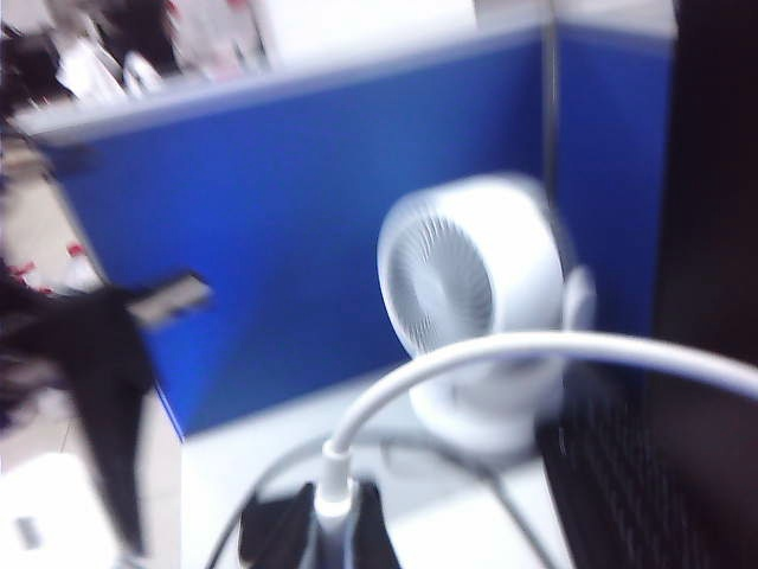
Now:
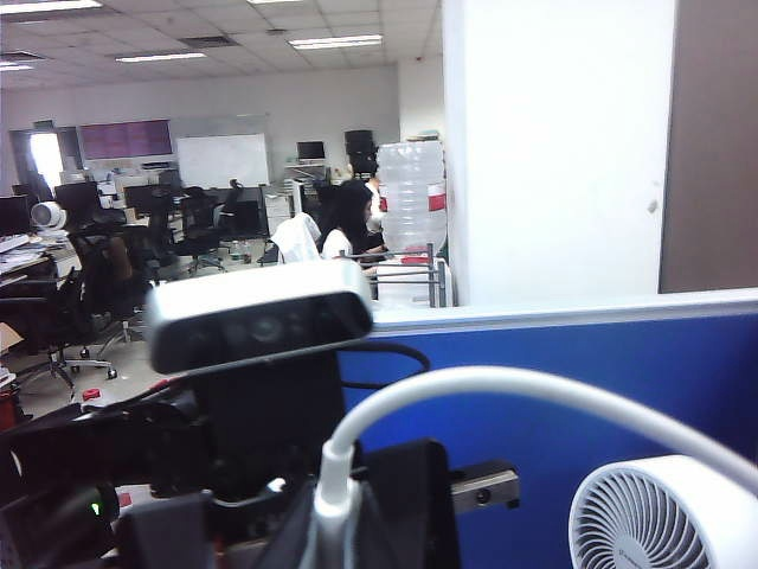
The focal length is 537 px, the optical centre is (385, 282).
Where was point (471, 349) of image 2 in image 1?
[253, 128]
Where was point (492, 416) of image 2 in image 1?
[293, 201]
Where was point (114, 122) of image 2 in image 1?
out of view
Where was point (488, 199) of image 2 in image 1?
out of view
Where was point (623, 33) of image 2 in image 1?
out of view
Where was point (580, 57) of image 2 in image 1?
out of view
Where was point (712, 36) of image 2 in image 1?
out of view
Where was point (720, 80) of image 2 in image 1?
out of view
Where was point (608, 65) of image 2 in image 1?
out of view
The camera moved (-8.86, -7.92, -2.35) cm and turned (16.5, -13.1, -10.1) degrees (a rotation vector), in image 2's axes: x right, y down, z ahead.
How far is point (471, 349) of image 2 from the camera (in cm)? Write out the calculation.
Same point in image 1: (253, 128)
Lens distortion: small
Without the rotation = (253, 128) rotated by (-16.5, 13.1, 10.1) degrees = (395, 280)
Parallax in x = 395 − 471 = -76 px
Pixels from centre = 395 − 385 = 10 px
Depth = (focal length × move right − pixels from centre × move ahead) ÷ parallax = (537 × (-8.86) − 10 × (-2.35)) ÷ (-76) = (-4757.82 − (-23.5)) ÷ (-76) = -4734.32 ÷ (-76) = 62.3 cm
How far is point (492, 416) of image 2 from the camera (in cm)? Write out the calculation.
Same point in image 1: (293, 201)
Lens distortion: small
Without the rotation = (293, 201) rotated by (-16.5, 13.1, 10.1) degrees = (419, 353)
Parallax in x = 419 − 492 = -73 px
Pixels from centre = 419 − 385 = 34 px
Depth = (focal length × move right − pixels from centre × move ahead) ÷ parallax = (537 × (-8.86) − 34 × (-2.35)) ÷ (-73) = (-4757.82 − (-79.9)) ÷ (-73) = -4677.92 ÷ (-73) = 64.1 cm
